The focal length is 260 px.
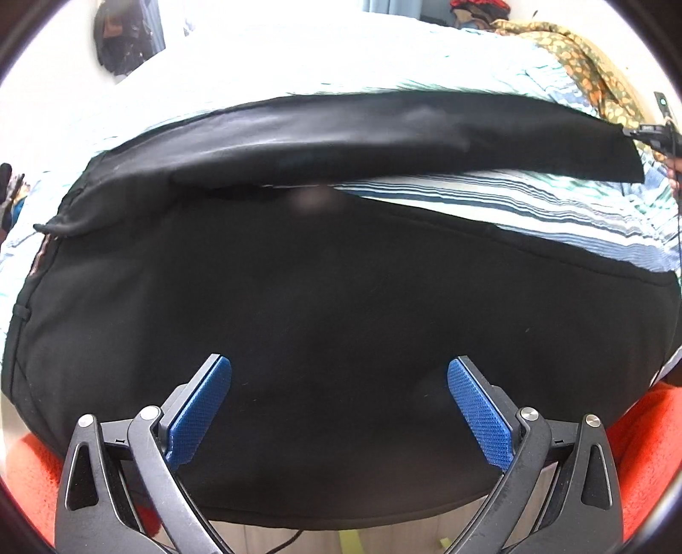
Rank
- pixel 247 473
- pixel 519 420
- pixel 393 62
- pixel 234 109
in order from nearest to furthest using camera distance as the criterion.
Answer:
pixel 519 420 → pixel 247 473 → pixel 234 109 → pixel 393 62

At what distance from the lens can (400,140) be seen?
191 mm

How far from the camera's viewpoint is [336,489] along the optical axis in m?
0.10

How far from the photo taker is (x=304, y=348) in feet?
0.42

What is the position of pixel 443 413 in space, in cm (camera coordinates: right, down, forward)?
(5.5, 7.1, 11.6)

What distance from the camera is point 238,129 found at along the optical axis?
229mm

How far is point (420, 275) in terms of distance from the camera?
150 millimetres

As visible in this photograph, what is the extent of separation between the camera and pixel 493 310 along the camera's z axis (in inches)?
5.58

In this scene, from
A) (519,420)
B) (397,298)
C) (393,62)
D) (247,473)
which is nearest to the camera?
(519,420)

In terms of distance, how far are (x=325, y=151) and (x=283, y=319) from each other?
128 millimetres

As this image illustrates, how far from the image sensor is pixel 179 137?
231 mm

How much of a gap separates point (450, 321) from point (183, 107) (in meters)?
0.42

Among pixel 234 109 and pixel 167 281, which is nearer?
pixel 167 281

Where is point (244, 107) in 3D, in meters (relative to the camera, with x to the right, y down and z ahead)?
(-0.115, -0.207, 0.254)

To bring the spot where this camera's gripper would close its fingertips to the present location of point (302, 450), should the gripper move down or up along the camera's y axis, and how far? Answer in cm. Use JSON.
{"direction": "down", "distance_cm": 5.0}

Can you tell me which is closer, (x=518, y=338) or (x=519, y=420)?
(x=519, y=420)

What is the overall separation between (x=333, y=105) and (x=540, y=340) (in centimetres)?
29.1

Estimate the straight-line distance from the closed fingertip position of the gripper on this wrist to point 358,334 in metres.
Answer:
0.01

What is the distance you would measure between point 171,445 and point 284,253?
118mm

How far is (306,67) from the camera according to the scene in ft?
1.08

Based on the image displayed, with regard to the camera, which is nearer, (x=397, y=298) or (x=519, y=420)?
(x=519, y=420)

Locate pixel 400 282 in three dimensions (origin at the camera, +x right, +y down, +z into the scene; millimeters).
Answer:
(35, 3, 148)

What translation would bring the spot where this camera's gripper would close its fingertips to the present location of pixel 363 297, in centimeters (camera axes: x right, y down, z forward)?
(1.3, -2.4, 1.2)

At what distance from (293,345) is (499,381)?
12.0 cm

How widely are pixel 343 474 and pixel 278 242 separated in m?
0.14

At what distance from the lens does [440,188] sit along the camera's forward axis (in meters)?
0.19

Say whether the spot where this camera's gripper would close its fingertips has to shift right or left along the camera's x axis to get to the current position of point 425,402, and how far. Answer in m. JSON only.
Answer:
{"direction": "right", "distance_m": 0.044}
